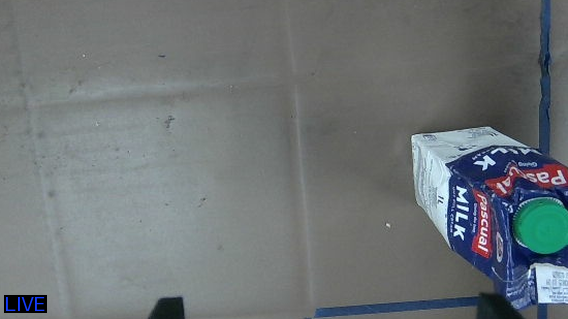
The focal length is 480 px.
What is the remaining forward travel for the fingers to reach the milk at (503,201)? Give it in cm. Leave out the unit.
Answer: 11.9
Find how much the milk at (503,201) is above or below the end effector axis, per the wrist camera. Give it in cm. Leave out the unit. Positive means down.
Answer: -0.7
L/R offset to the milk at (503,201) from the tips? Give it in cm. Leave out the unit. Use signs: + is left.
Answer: -10.9
